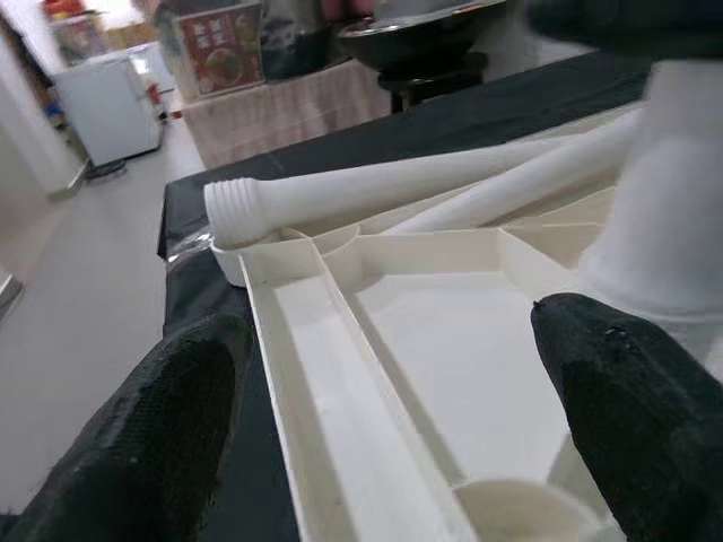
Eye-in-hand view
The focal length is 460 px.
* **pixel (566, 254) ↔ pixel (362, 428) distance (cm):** 17.3
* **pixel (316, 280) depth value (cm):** 33.3
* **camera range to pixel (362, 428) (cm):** 21.6
